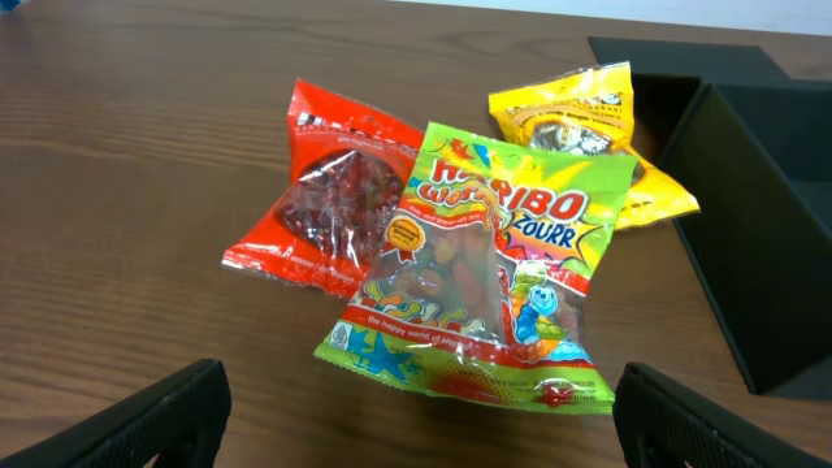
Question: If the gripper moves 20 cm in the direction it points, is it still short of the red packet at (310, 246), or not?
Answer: No.

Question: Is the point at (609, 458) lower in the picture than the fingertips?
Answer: Yes.

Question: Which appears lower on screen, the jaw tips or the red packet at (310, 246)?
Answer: The jaw tips are lower in the photo.

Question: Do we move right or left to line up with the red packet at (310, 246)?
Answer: I'm going with left.

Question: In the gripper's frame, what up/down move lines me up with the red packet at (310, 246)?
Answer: It's 3.6 cm down in the gripper's frame.

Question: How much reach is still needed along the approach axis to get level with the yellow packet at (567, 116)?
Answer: About 25.4 cm, forward only.

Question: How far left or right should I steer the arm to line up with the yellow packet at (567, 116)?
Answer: Probably 11.3 cm right.

